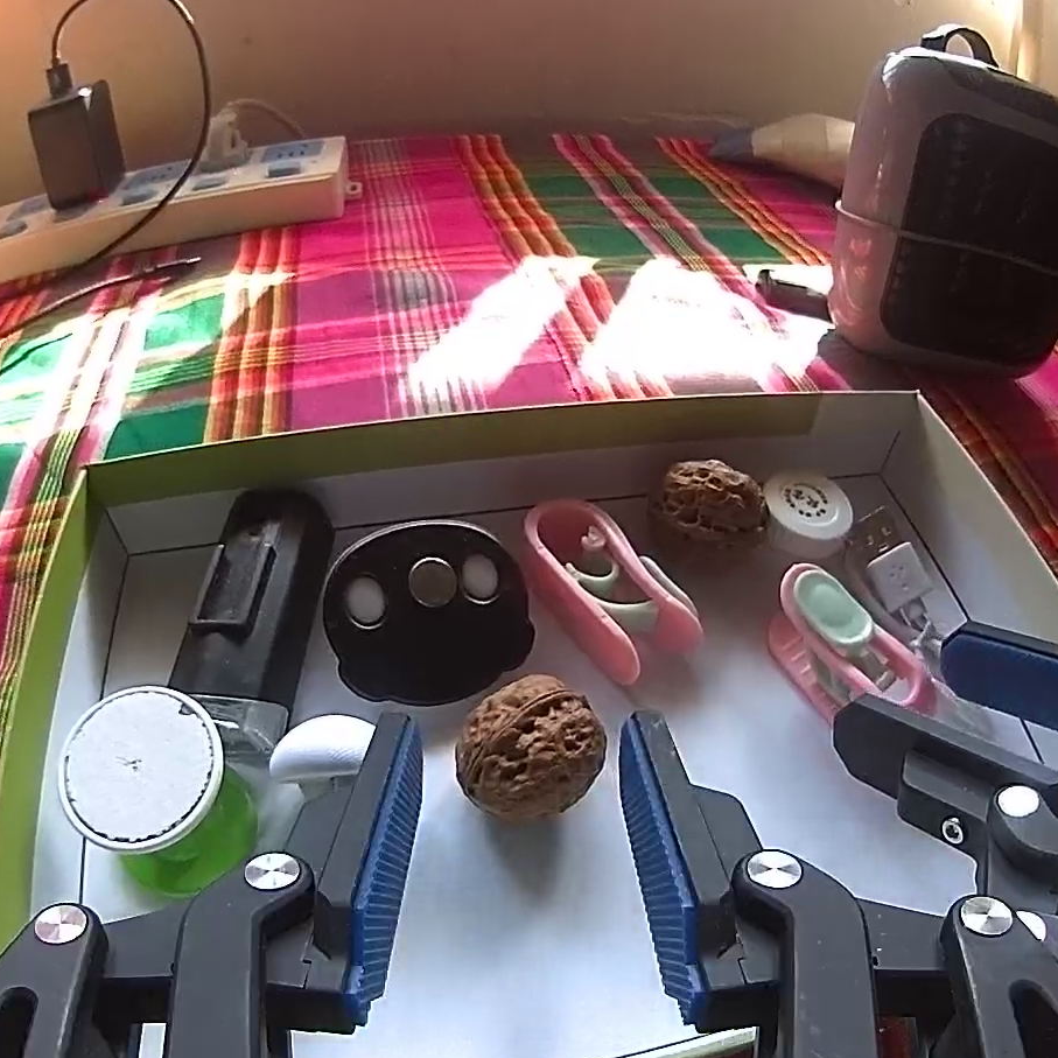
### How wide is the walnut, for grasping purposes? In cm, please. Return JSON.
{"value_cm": 3.0}

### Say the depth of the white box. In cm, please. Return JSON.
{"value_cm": 17.7}

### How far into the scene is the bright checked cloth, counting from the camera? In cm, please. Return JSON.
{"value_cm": 28.6}

